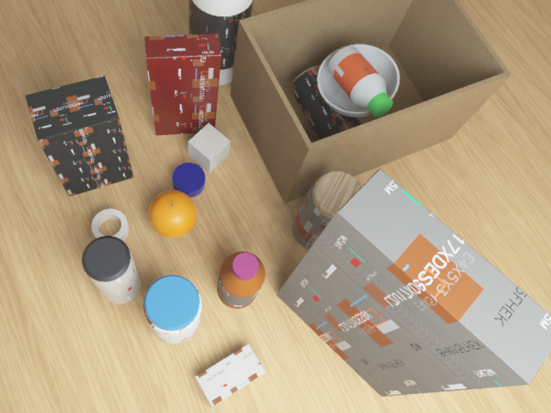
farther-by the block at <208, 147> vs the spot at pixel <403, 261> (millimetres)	320
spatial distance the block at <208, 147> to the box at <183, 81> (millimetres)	109
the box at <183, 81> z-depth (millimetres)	655
